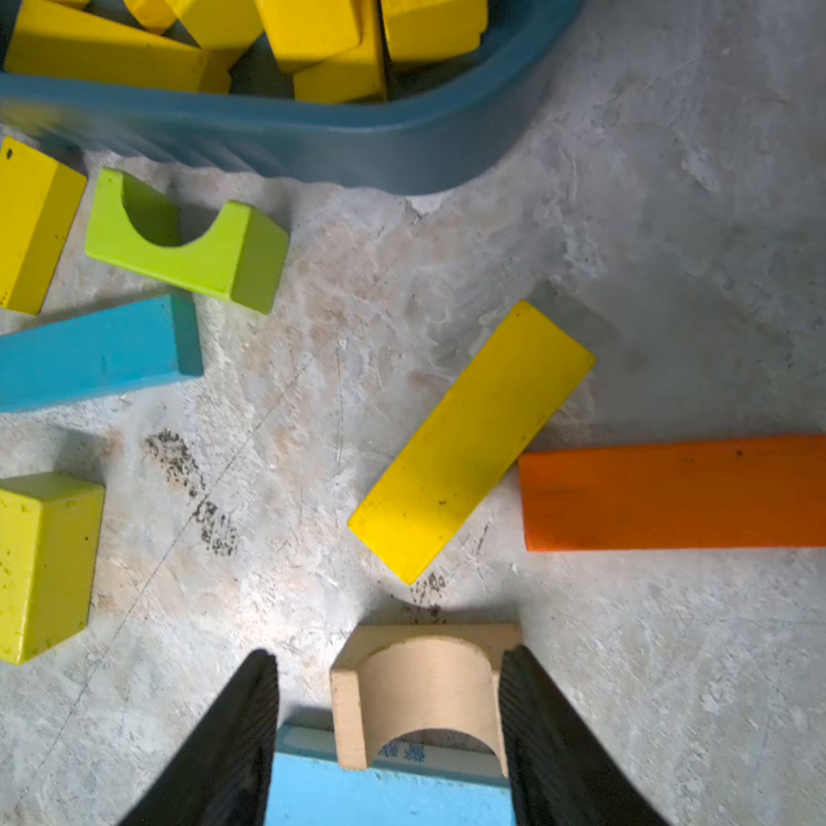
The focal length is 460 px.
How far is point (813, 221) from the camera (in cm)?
14.0
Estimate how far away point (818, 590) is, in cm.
14.0
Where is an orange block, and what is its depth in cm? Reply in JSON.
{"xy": [776, 491], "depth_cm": 13.0}
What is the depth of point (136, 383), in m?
0.176
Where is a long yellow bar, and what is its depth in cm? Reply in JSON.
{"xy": [528, 365], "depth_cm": 14.4}
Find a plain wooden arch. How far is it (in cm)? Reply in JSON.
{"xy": [414, 678], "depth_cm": 15.5}
